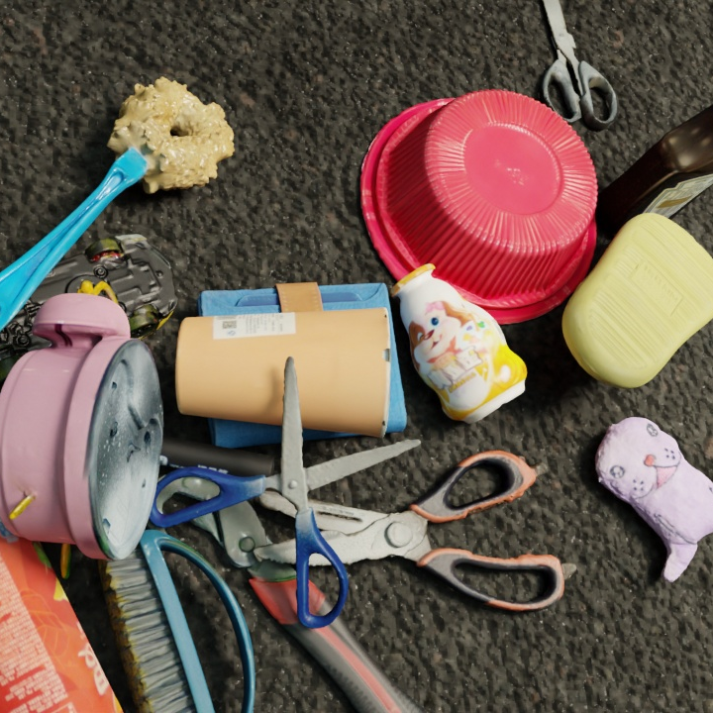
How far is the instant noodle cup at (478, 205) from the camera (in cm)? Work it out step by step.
Edge pixels: (360, 202), (596, 202)
True span ≈ 17.4 cm
Span in the image = 596 - 360 = 236 px
Focal length ≈ 910 px
Distance = focal length · true span / span in the image = 910 · 17.4 / 236 = 67.1 cm
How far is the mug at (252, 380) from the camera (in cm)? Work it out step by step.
Edge pixels: (174, 372), (389, 372)
True span ≈ 12.8 cm
Span in the image = 389 - 174 = 215 px
Distance = focal length · true span / span in the image = 910 · 12.8 / 215 = 54.2 cm
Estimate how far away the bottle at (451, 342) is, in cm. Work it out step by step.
Edge pixels: (409, 273), (498, 409)
True span ≈ 11.1 cm
Span in the image = √((498 - 409)² + (409 - 273)²) = 163 px
Distance = focal length · true span / span in the image = 910 · 11.1 / 163 = 62.0 cm
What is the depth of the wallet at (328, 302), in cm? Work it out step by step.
Edge pixels: (207, 422), (407, 422)
True span ≈ 13.3 cm
Span in the image = 407 - 207 = 200 px
Distance = focal length · true span / span in the image = 910 · 13.3 / 200 = 60.5 cm
